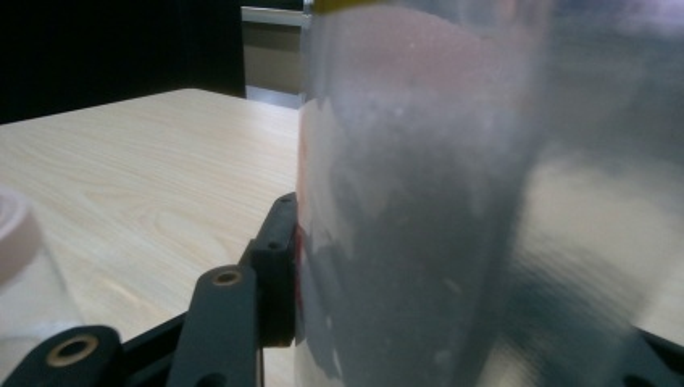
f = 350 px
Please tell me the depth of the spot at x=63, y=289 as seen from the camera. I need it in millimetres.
171 mm, roughly.

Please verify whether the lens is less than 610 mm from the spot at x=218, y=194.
yes

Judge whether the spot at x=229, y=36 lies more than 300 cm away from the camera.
no

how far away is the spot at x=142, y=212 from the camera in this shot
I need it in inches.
Close to 12.3 in.

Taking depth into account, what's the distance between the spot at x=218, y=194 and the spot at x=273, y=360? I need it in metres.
roughly 0.200 m

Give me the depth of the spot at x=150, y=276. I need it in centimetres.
Its depth is about 24.2 cm.

